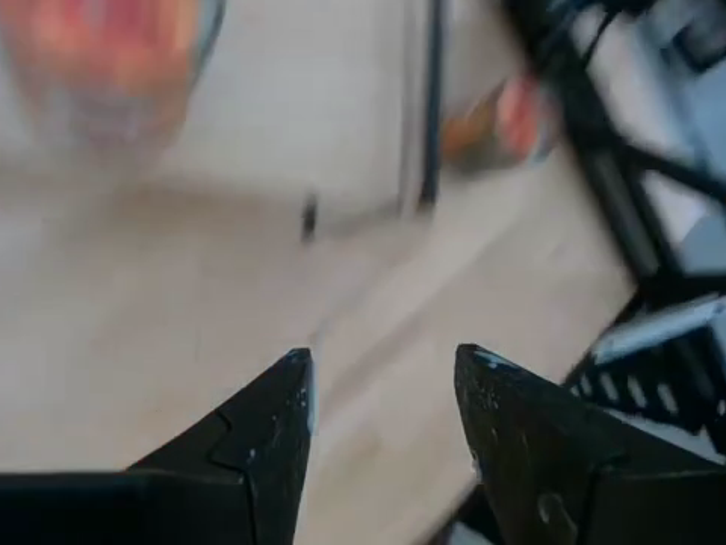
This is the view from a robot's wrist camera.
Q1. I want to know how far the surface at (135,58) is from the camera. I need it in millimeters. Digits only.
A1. 239

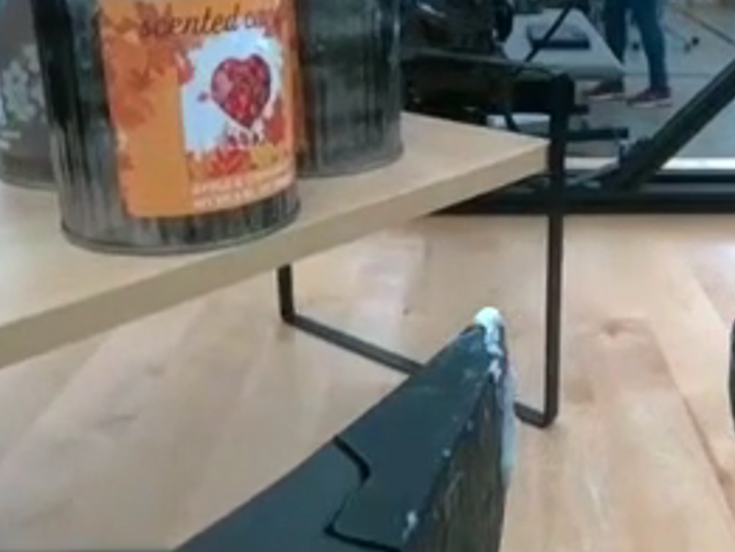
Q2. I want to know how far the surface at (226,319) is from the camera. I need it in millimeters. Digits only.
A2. 617

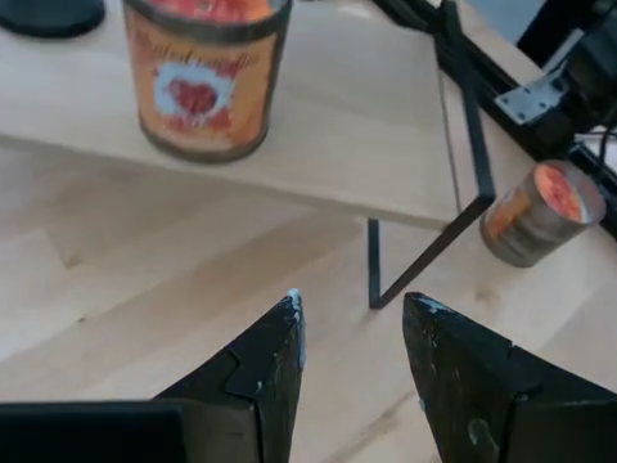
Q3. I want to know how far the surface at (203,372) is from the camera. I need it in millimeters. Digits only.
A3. 66

